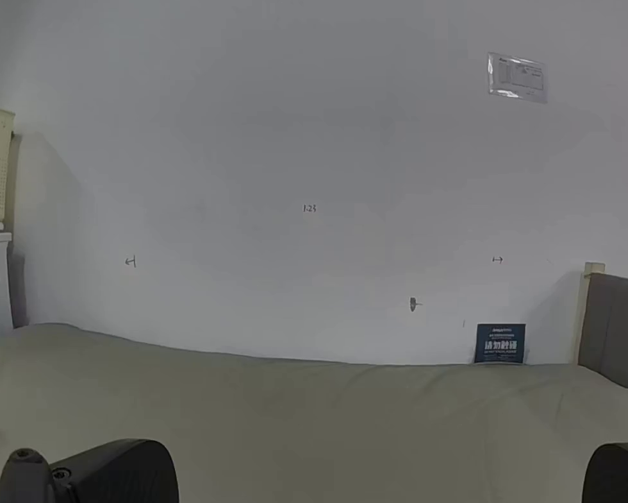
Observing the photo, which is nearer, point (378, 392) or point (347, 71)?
point (378, 392)

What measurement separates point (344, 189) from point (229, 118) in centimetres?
44.7

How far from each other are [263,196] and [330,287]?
35.0 cm

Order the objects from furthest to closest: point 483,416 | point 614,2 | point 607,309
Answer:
point 614,2 → point 607,309 → point 483,416

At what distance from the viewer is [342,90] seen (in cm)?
108.7

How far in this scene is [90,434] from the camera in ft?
1.851

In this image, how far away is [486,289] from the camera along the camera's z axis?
1.064m

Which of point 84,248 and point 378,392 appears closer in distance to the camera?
point 378,392

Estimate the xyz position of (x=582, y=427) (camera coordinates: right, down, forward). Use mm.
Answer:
(536, 367, 546)

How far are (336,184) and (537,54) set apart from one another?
0.862 meters

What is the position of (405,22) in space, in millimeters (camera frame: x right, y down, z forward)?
(273, -780, 1050)

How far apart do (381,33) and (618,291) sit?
1.102 metres

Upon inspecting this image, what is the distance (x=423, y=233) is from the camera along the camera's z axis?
1.082 m

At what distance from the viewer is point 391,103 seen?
107.2 cm

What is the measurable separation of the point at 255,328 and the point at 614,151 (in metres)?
1.423

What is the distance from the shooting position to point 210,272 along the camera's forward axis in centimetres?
116.6

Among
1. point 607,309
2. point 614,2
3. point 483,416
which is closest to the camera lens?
point 483,416

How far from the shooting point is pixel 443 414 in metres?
0.700

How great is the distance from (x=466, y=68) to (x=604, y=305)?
0.882 metres

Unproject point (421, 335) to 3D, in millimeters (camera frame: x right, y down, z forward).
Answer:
(336, 267, 1096)

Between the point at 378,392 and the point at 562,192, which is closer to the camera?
the point at 378,392

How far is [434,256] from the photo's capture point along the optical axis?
3.547 feet

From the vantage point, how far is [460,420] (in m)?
0.666
